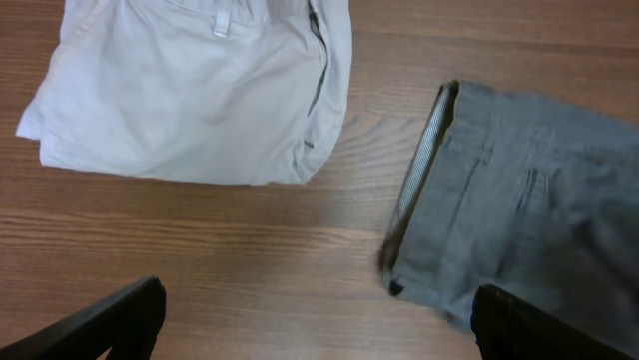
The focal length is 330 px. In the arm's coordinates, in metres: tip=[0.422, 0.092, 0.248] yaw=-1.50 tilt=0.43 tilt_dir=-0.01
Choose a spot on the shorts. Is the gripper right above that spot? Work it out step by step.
Shorts: at (192, 94)
Going straight down, the gripper lands at: (310, 206)
Offset right in the picture ≈ -0.110 m
Offset up in the picture ≈ 0.106 m
Picture right, in the arm's axes = (cos(yaw), sin(yaw)) = (cos(-1.50), sin(-1.50)) = (0.071, -0.997)
Picture up, in the arm's axes = (-sin(yaw), cos(yaw)) = (0.997, 0.071)
Move = offset right × picture right + offset up × picture up = -0.110 × (0.071, -0.997) + 0.106 × (0.997, 0.071) = (0.098, 0.117) m
New position = tip + move = (0.422, 0.092) + (0.098, 0.117) = (0.520, 0.209) m
Distance to move = √(0.098² + 0.117²) = 0.153 m
Lined up (within 0.02 m)? 0.153 ≥ 0.02, so no
